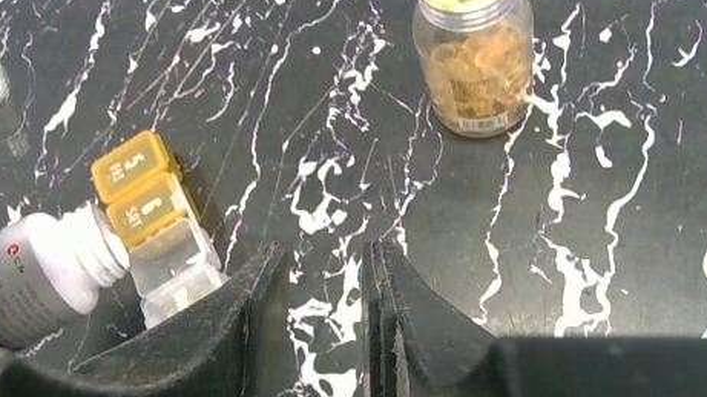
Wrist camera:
What lateral correction lines the TCP up with the white bottle near (29, 278)? I need it in mm.
Around 123 millimeters to the left.

